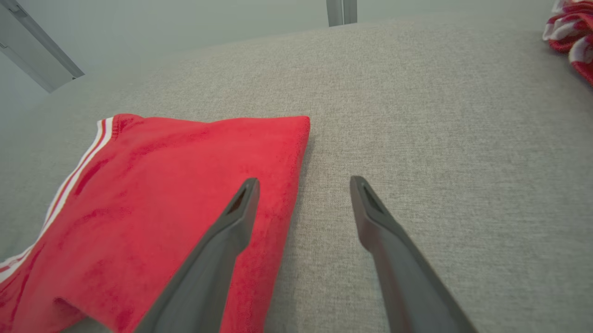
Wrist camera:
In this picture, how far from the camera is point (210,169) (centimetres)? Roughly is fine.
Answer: approximately 16 centimetres
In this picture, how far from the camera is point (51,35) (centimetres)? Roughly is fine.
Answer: approximately 74 centimetres
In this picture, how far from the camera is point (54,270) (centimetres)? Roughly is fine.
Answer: approximately 14 centimetres
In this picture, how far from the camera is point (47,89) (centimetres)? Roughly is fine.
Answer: approximately 77 centimetres
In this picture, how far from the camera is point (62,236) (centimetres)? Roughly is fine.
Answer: approximately 15 centimetres
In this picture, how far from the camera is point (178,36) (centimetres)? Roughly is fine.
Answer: approximately 68 centimetres
